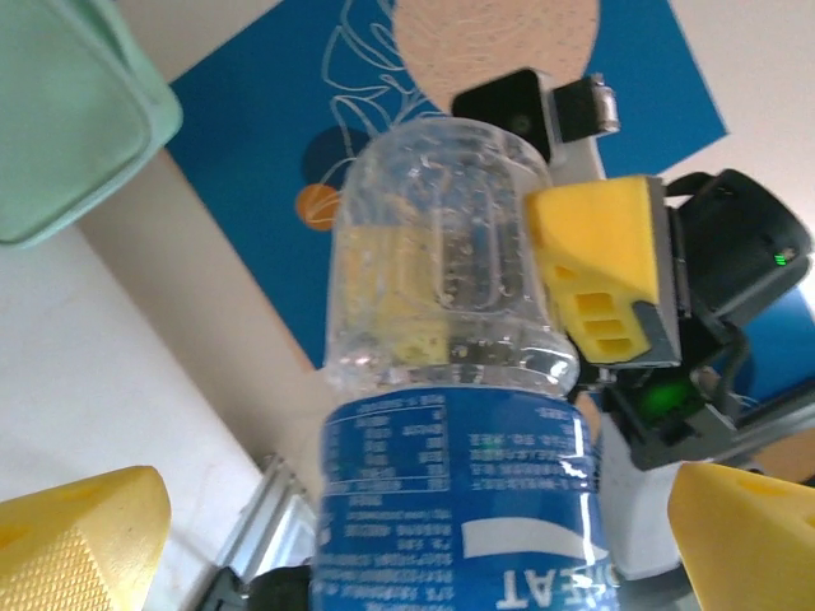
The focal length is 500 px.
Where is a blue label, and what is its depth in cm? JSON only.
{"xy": [459, 497], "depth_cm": 8.5}
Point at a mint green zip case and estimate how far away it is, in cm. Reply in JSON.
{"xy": [65, 115], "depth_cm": 42.7}
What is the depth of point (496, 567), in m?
0.079
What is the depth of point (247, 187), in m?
0.652
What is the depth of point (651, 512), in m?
0.356
